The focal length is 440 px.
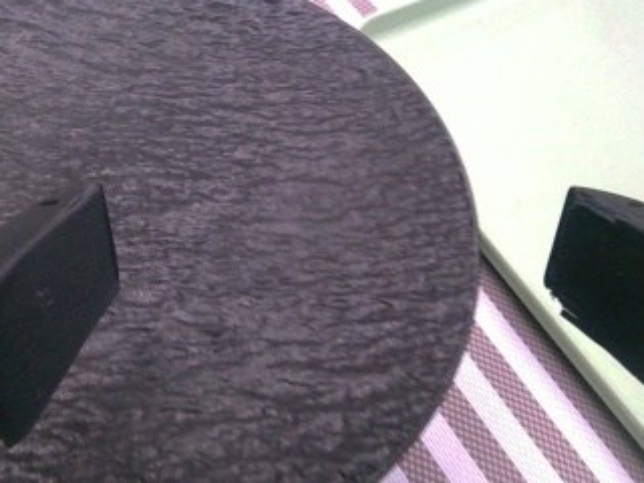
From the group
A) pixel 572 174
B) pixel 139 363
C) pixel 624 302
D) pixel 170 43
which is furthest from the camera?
pixel 572 174

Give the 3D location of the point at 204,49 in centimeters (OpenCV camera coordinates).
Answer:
(-4.8, -7.7, 17.3)

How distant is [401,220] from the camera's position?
0.518 ft

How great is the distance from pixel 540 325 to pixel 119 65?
0.19m

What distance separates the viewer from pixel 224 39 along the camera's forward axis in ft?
0.57

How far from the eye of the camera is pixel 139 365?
126mm

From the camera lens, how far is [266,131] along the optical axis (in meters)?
0.17

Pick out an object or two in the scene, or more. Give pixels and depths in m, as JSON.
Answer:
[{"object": "rough plate", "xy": [228, 202], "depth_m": 0.155}]

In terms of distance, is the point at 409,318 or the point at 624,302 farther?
the point at 409,318

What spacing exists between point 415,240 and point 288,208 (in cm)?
4.6

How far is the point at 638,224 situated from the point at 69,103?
171mm

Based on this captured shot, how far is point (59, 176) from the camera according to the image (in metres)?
0.14

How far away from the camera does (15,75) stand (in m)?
0.15

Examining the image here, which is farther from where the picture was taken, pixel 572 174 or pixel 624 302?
pixel 572 174

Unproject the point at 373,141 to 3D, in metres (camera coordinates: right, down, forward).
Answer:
(0.020, -0.039, 0.170)

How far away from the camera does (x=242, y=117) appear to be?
16.9cm

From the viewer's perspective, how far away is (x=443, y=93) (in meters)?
0.21

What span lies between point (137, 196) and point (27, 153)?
4.0cm
